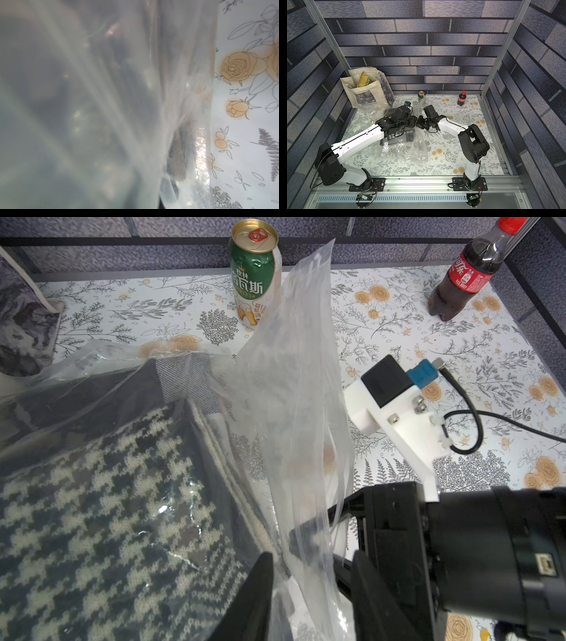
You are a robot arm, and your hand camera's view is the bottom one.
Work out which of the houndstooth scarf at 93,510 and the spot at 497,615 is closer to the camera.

The spot at 497,615.

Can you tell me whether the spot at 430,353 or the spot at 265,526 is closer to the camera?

The spot at 265,526.

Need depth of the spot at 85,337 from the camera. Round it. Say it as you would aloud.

Thirty-five centimetres.

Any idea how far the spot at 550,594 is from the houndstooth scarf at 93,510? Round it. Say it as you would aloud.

Twenty-six centimetres.

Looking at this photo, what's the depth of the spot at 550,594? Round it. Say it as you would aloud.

Eight centimetres.

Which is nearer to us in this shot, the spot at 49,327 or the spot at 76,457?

The spot at 76,457.

